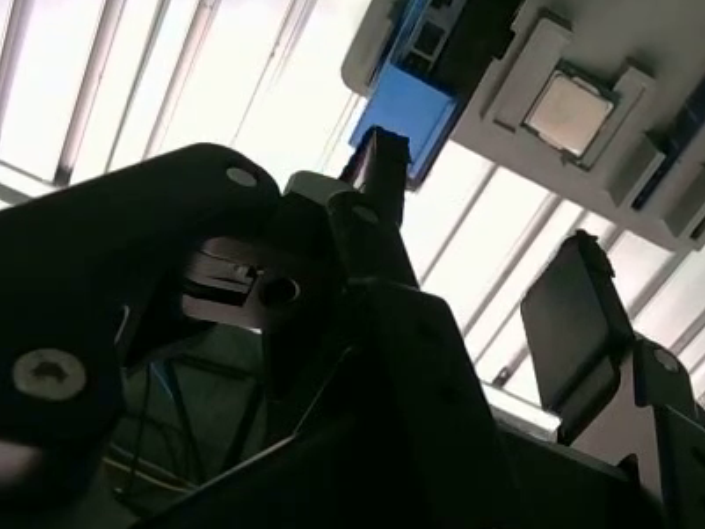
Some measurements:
Tell me: the surface at (500, 44) or the surface at (537, 176), which is nearer the camera?
the surface at (500, 44)
Tell me: the surface at (252, 311) or the surface at (159, 139), which is nearer the camera?
the surface at (252, 311)
Tell me: the surface at (46, 62) or the surface at (225, 415), which is nearer the camera?
the surface at (46, 62)
Please tell me the depth of the surface at (507, 470) as seen from the camera. I need it in metres.
0.072 m
Quick check: how far is the surface at (537, 176) from the surface at (159, 139), in metres?
0.200 m
I'd like to know the distance between the surface at (252, 311) and the surface at (507, 470). I need it in metres.
0.048 m
